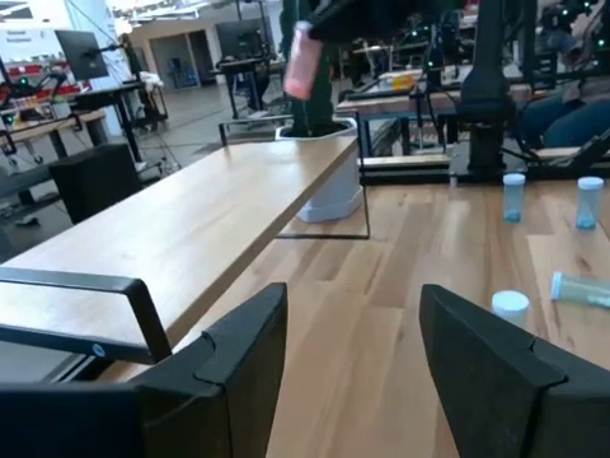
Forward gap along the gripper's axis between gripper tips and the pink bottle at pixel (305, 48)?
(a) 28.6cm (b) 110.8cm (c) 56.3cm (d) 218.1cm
a
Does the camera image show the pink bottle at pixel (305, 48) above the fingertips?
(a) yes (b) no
a
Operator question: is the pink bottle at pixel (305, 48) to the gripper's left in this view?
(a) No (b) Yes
b
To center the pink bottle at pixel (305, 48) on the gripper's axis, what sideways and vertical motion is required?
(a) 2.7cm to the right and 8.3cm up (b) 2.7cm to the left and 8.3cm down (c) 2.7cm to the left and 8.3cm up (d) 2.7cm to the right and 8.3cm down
c
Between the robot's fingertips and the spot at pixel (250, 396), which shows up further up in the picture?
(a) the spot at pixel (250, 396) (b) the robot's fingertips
b
